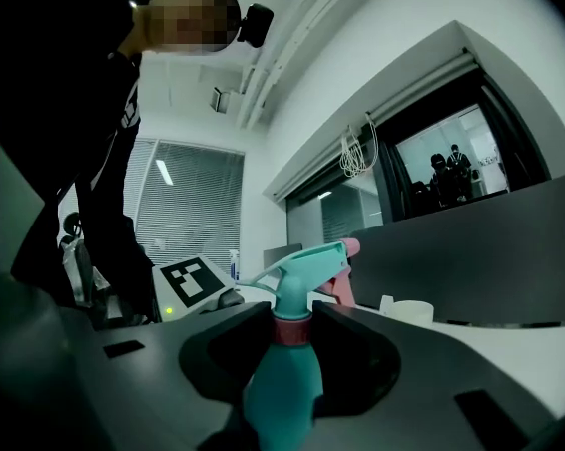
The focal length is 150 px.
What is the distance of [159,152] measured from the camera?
59.34 inches

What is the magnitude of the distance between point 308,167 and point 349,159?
0.490m

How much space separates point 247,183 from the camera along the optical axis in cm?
188.6

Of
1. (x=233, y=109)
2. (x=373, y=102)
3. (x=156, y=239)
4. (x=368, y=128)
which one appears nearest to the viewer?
(x=373, y=102)

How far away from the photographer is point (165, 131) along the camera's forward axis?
5.037 ft

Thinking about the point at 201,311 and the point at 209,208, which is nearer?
the point at 201,311

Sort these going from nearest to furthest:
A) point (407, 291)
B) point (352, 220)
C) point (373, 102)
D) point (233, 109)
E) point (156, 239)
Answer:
point (407, 291)
point (373, 102)
point (352, 220)
point (156, 239)
point (233, 109)

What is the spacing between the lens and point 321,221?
1497 mm

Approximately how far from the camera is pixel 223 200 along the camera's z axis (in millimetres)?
1756

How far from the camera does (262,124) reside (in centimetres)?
207.5

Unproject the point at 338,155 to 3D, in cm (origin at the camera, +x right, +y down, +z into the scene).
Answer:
(39.8, -50.5, 98.2)

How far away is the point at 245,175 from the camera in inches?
74.36

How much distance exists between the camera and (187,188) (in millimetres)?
1612

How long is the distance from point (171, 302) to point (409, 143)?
127.6 cm

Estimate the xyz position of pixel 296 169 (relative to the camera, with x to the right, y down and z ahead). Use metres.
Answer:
(0.134, -0.533, 1.376)

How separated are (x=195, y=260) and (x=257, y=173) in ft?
6.376

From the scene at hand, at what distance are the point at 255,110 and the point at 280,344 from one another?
2217 mm

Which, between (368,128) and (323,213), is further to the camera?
(323,213)

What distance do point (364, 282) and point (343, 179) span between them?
1099mm

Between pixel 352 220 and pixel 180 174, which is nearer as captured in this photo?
pixel 352 220

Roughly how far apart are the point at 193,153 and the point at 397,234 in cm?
216.9

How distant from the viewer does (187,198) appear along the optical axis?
1602mm

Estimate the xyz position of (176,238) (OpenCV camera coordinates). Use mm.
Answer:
(-1189, 146, 1506)
